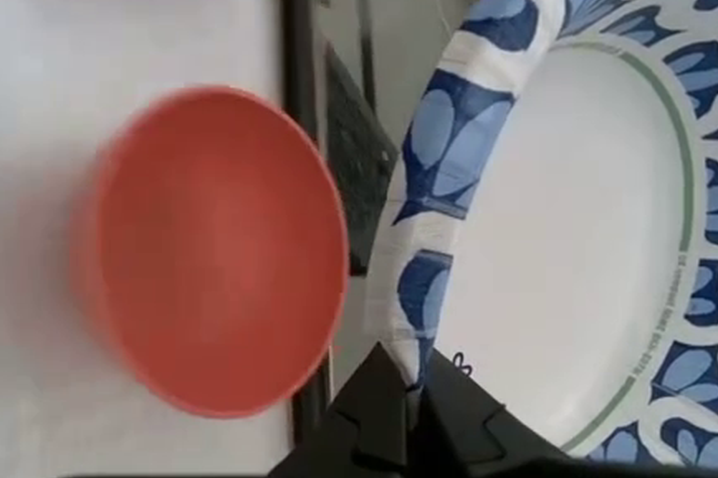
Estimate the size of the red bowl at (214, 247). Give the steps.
Real span ≈ 14.6 cm
Opposite edges: (212, 88), (212, 415)
Span in the image = 415 - 88 = 327 px
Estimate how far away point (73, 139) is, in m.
0.26
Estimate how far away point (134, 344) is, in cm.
24.5
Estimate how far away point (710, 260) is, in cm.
17.8
